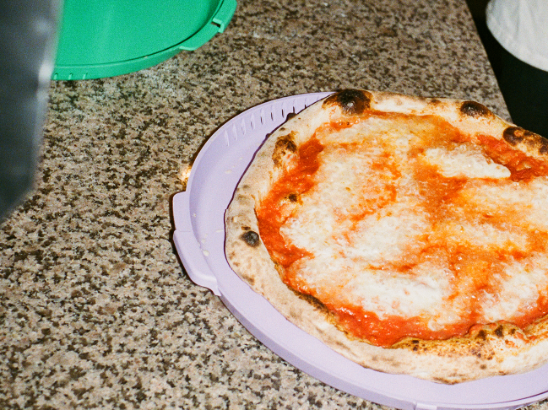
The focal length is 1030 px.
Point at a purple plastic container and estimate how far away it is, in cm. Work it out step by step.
Position in the image: (311, 349)
Edges: (176, 194), (537, 400)
Span in pixels = sqrt((537 - 176)**2 + (400 - 194)**2) = 416 px
True span ~ 30.9 cm
Depth = focal length * true span / span in pixels = 1030 * 30.9 / 416 = 76.5 cm
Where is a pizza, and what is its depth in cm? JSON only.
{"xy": [421, 234], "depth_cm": 81.3}
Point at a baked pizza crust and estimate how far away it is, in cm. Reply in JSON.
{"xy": [415, 350], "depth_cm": 72.7}
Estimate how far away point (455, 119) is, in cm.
92.3
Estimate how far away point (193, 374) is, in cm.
74.4
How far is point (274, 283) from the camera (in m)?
0.746
